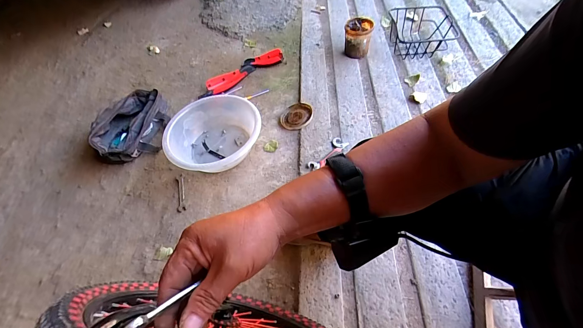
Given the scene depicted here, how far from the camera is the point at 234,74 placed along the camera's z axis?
1269mm

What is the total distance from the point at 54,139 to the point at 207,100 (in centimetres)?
67.8

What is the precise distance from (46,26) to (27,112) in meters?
0.76

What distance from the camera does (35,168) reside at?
3.573ft

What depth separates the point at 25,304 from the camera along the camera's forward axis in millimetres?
786

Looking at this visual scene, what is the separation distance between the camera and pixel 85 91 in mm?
1350

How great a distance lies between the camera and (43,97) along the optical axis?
1315mm

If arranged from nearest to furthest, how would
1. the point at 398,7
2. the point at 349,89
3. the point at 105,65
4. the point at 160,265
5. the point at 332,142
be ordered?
the point at 160,265 < the point at 332,142 < the point at 349,89 < the point at 398,7 < the point at 105,65

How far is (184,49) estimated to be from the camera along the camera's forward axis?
5.024ft

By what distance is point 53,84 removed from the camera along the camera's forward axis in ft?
4.62

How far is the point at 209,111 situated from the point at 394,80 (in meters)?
0.73

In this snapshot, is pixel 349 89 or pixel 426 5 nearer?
pixel 349 89

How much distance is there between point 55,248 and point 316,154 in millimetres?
883

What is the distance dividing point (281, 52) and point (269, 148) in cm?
52.7

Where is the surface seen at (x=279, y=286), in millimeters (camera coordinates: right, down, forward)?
(-30, 317, 735)

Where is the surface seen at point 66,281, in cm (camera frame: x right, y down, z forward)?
(-64.4, 33.7, 81.3)

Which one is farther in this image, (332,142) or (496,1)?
(496,1)

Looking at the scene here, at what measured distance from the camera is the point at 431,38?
1.16 m

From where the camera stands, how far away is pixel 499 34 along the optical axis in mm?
1163

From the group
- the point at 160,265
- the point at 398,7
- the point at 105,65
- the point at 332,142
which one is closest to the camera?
the point at 160,265

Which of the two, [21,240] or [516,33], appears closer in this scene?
[21,240]

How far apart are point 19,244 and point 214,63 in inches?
40.21

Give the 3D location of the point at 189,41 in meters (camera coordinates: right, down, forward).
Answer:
(-0.557, -0.669, 1.558)
